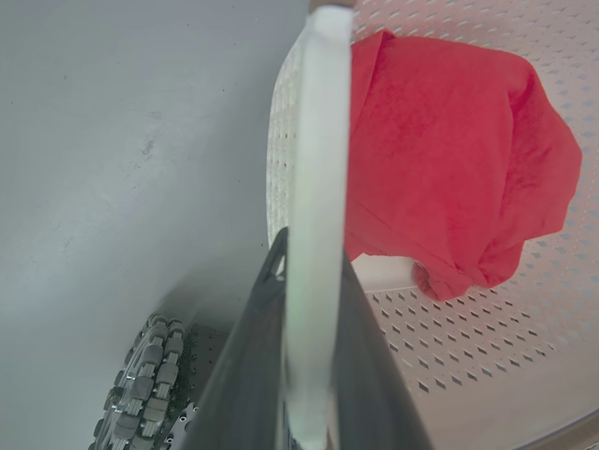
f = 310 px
Please tell me the depth of the point at (238, 197) as seen from the camera. (Unit: cm) Tell me briefly. -> From the viewpoint of this photo, the point at (238, 197) is 42.4 cm away.
Find the distance between the point at (199, 223) and the camera. (Unit: cm) Tell me briefly. -> The range from the camera to the point at (199, 223) is 42.4 cm.
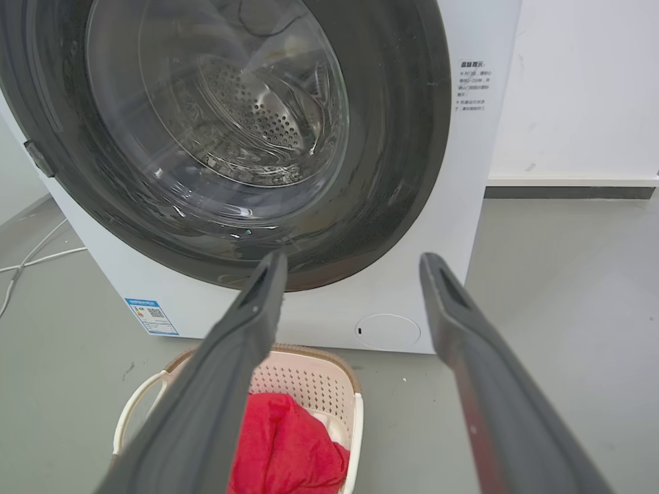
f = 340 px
Please tell me the depth of the point at (547, 305) as seen from the camera. (Unit: cm) Tell me briefly. -> From the viewpoint of this photo, the point at (547, 305) is 72.1 cm away.
Find the distance between the point at (87, 340) and the camera. (Unit: cm) Tell me briefly. -> The range from the camera to the point at (87, 340) is 81.2 cm.
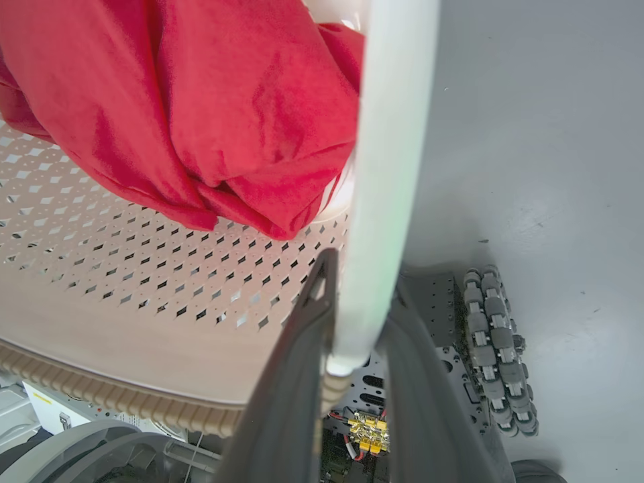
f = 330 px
Please tell me the depth of the point at (542, 441) as seen from the camera. (Unit: cm) Tell me briefly. -> From the viewpoint of this photo, the point at (542, 441) is 54.6 cm away.
Find the distance between the point at (590, 333) and the camera. (Unit: cm) Tell me briefly. -> The range from the camera to the point at (590, 333) is 42.1 cm.
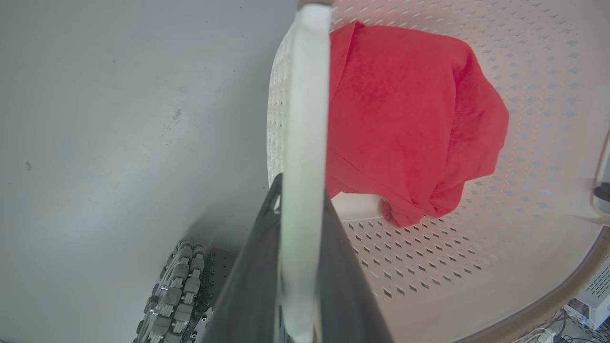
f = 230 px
Please tell me the depth of the point at (75, 173) as seen from the camera. (Unit: cm) Tell me briefly. -> From the viewpoint of this photo, the point at (75, 173) is 35.6 cm away.
Find the distance between the point at (192, 120) and the camera. (Unit: cm) Tell me briefly. -> The range from the camera to the point at (192, 120) is 38.2 cm.
